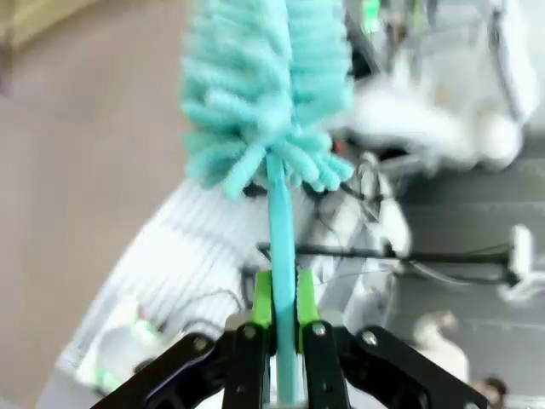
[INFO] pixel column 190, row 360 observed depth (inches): 3.6
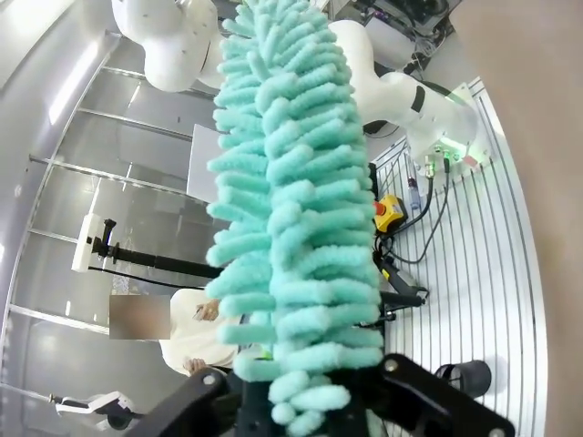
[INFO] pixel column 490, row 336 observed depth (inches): 21.4
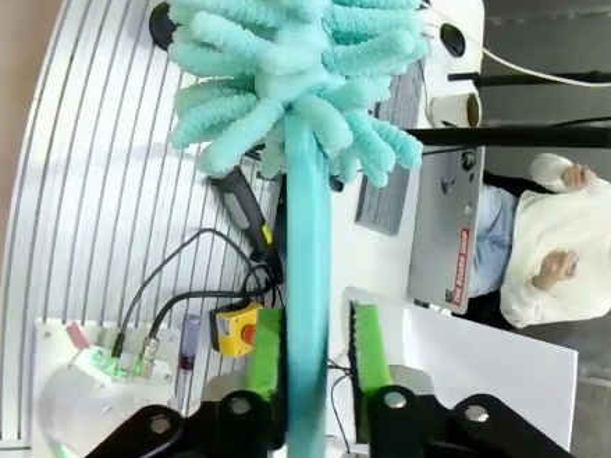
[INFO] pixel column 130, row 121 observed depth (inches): 27.3
